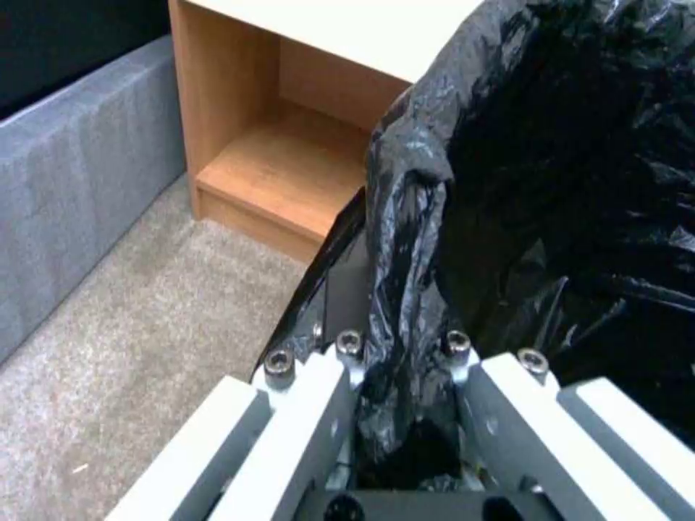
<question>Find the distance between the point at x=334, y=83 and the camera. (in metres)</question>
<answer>0.752 metres.</answer>
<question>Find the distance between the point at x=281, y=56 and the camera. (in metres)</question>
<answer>0.754 metres.</answer>
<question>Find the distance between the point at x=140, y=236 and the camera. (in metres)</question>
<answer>0.577 metres.</answer>
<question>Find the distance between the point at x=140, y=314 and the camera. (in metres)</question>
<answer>0.495 metres.</answer>
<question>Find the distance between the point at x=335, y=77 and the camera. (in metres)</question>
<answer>0.744 metres.</answer>
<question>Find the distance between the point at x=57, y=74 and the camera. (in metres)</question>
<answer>0.444 metres.</answer>
